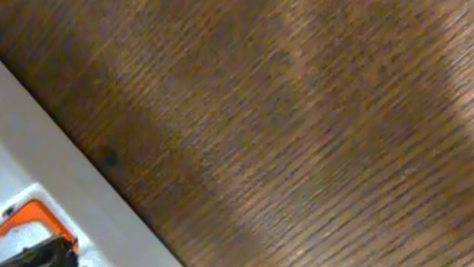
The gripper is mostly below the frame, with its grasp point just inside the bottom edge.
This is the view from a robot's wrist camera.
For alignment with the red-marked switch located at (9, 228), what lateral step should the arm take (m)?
Left by 0.067 m
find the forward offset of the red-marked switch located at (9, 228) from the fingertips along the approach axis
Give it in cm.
Roughly 1.2 cm
